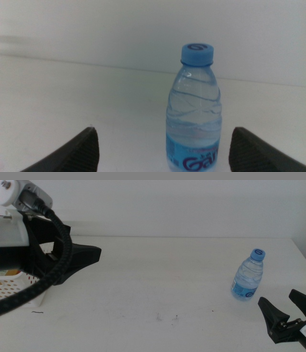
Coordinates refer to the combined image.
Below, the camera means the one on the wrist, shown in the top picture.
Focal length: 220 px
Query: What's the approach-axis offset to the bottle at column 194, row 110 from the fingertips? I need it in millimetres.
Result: Roughly 111 mm ahead of the tips.
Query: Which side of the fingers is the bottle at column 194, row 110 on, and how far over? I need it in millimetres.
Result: Best guess: 39 mm right.
